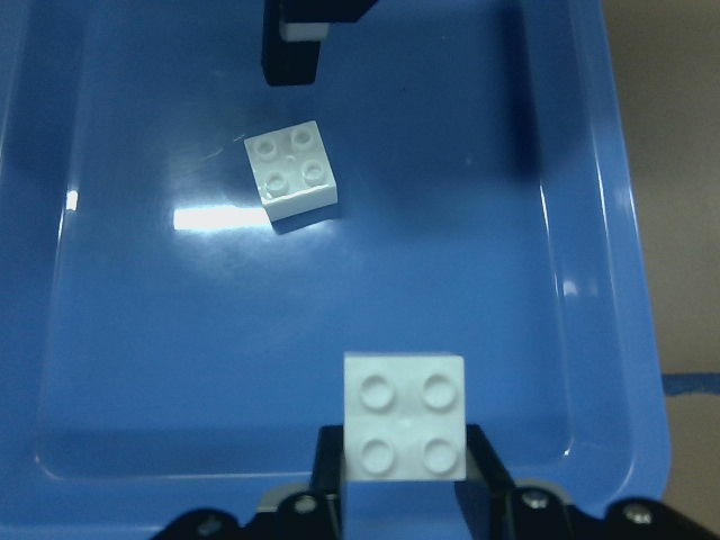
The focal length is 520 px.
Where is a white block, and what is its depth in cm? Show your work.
Position in the image: (288, 158)
Edge pixels: (280, 130), (304, 211)
Size in the image = √((304 − 280)² + (211 − 130)²) = 84 px
Physical size ≈ 3.5 cm
Depth = focal length × physical size ÷ size in the image = 520 × 3.5 ÷ 84 = 21.7 cm
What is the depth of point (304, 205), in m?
0.227
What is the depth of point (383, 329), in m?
0.223
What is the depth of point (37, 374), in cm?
21.3
